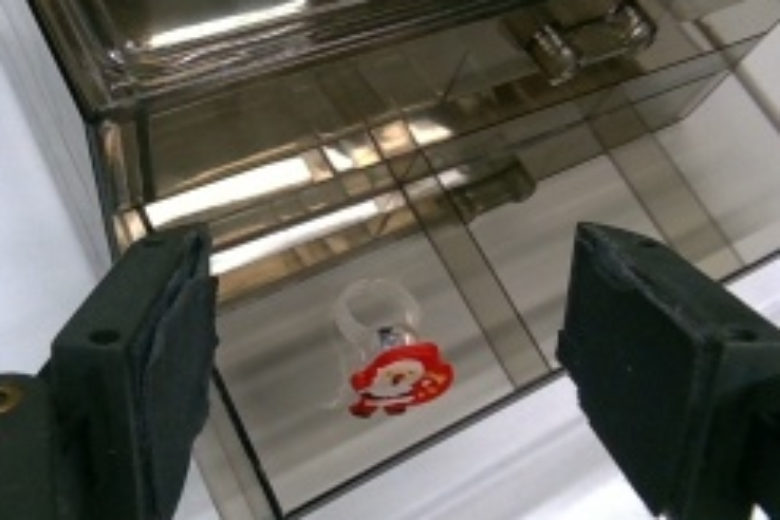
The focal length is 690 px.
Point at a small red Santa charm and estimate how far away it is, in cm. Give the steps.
Pixel: (404, 378)
Opposite edges: (358, 397), (442, 360)
Size in the image = √((442 - 358)² + (397 - 360)²) = 92 px
Actual size ≈ 2.1 cm
Depth = focal length × actual size / size in the image = 690 × 2.1 / 92 = 15.8 cm
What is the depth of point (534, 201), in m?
0.24
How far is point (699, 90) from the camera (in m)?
0.25
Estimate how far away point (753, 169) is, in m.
0.28
